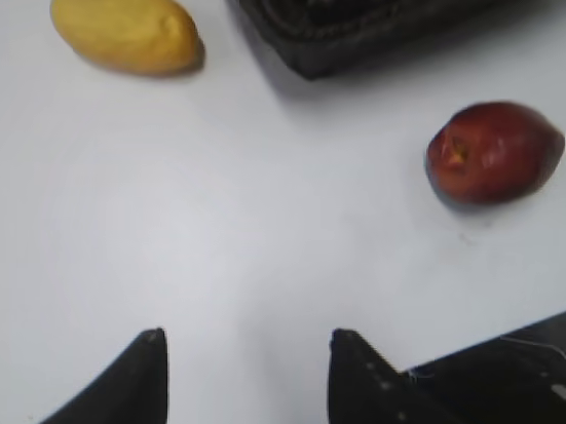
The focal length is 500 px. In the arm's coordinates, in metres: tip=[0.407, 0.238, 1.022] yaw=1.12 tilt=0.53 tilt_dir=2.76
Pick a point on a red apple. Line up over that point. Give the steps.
Red apple: pixel (493, 151)
Where the gripper would land: (254, 326)
Offset right in the image ≈ 0.157 m
Offset up in the image ≈ 0.118 m
Image right, in the arm's axes = (cos(yaw), sin(yaw)) = (cos(1.12), sin(1.12)) = (0.436, 0.900)
Image up, in the arm's axes = (-sin(yaw), cos(yaw)) = (-0.900, 0.436)
Move = offset right · image right + offset up · image up = 0.157 · (0.436, 0.900) + 0.118 · (-0.900, 0.436) = (-0.038, 0.193) m
New position = tip + move = (0.407, 0.238) + (-0.038, 0.193) = (0.369, 0.431) m
Length of the move = √((-0.038)² + 0.193²) = 0.197 m
Lined up before the move (within 0.02 m)? 0.197 ≥ 0.02, so no
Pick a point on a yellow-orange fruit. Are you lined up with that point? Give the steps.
Yellow-orange fruit: pixel (126, 34)
Where the gripper would land: (254, 326)
Offset right in the image ≈ -0.098 m
Offset up in the image ≈ 0.219 m
Image right, in the arm's axes = (cos(yaw), sin(yaw)) = (cos(1.12), sin(1.12)) = (0.436, 0.900)
Image up, in the arm's axes = (-sin(yaw), cos(yaw)) = (-0.900, 0.436)
Move = offset right · image right + offset up · image up = -0.098 · (0.436, 0.900) + 0.219 · (-0.900, 0.436) = (-0.240, 0.007) m
New position = tip + move = (0.407, 0.238) + (-0.240, 0.007) = (0.167, 0.245) m
Length of the move = √((-0.240)² + 0.007²) = 0.240 m
Lined up (within 0.02 m)? 0.240 ≥ 0.02, so no
